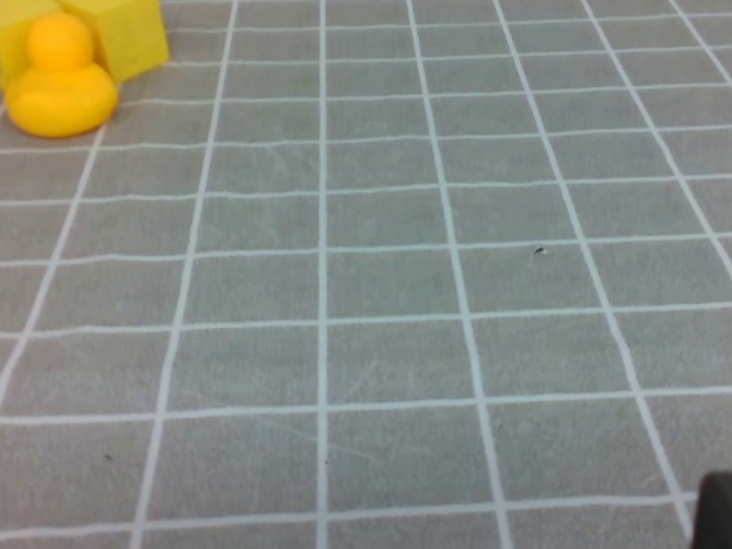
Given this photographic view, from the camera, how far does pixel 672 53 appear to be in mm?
479

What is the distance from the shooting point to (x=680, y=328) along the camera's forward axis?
317 millimetres

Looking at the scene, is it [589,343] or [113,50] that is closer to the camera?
[589,343]

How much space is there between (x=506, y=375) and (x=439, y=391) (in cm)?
2.4

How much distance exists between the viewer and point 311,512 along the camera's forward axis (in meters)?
0.260

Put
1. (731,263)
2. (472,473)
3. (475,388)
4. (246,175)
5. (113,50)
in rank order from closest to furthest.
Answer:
(472,473)
(475,388)
(731,263)
(246,175)
(113,50)

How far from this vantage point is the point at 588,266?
34.4 centimetres

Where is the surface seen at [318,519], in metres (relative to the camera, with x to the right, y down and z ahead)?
(-0.013, 0.069, 0.257)

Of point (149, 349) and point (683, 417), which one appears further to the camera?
point (149, 349)

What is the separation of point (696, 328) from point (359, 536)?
5.67 inches

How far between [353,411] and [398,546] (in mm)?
51

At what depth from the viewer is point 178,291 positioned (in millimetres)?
334

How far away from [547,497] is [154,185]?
0.701 ft

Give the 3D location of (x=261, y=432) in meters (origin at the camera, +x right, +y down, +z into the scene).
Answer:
(-0.032, 0.049, 0.282)

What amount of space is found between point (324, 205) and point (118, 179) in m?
0.090

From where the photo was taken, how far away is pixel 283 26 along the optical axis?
50.5 centimetres

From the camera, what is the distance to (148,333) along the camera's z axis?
1.038ft

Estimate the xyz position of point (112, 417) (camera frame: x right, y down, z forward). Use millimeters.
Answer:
(-79, 45, 287)

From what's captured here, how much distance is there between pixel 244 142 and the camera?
41.4cm

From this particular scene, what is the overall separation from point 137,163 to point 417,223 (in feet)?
0.419

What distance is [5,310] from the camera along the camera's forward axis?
0.327 meters

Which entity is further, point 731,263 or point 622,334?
point 731,263

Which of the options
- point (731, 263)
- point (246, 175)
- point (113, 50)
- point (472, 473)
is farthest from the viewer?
point (113, 50)
